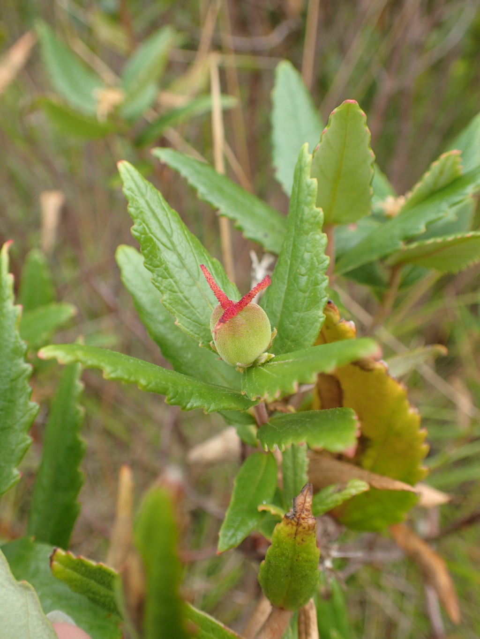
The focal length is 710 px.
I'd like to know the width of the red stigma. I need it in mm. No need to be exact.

Around 12mm across.

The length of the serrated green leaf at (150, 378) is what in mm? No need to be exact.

Roughly 38mm.

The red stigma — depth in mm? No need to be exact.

132mm, roughly.

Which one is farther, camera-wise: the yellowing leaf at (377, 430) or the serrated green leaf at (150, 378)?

The yellowing leaf.

